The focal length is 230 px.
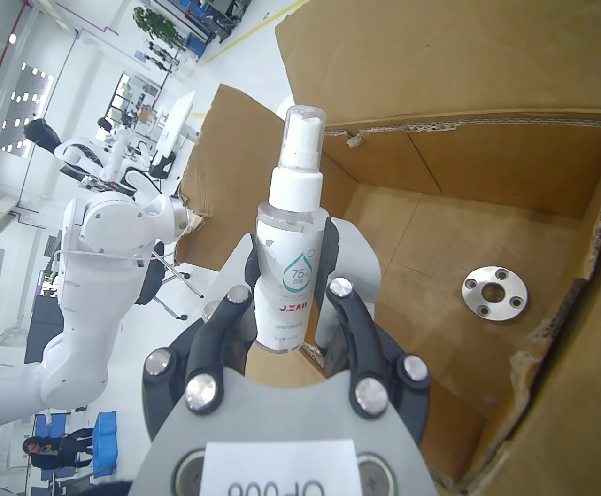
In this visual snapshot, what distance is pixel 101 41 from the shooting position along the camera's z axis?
4771mm

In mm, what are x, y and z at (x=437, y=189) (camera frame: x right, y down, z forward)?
(190, -68, 284)

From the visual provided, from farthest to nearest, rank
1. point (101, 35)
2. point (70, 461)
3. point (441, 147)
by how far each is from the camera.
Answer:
point (101, 35) → point (70, 461) → point (441, 147)

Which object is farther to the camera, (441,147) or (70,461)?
(70,461)

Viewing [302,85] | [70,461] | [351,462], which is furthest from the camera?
[70,461]

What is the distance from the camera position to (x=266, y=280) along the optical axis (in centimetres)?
12.5

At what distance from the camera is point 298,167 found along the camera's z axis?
0.110 m

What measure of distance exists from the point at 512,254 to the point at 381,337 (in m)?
0.263

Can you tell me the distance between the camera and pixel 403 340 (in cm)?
29.2

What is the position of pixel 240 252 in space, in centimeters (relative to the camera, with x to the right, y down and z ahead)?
(-2.6, 0.6, 11.3)

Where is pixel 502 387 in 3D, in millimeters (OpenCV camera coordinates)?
(217, 149, 209)

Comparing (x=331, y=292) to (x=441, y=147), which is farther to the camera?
(x=441, y=147)

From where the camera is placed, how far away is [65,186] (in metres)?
5.093

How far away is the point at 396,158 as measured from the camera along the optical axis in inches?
10.14

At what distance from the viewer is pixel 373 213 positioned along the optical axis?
14.76 inches

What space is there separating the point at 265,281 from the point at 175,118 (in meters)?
2.417

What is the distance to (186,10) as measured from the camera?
411.5 centimetres

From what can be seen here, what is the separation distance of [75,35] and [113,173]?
252.70 inches

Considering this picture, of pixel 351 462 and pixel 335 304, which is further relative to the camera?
pixel 335 304

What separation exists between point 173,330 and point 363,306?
8.652 feet

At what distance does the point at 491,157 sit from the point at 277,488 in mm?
254

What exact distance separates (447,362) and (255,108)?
0.380 m

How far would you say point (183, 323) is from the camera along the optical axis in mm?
2151
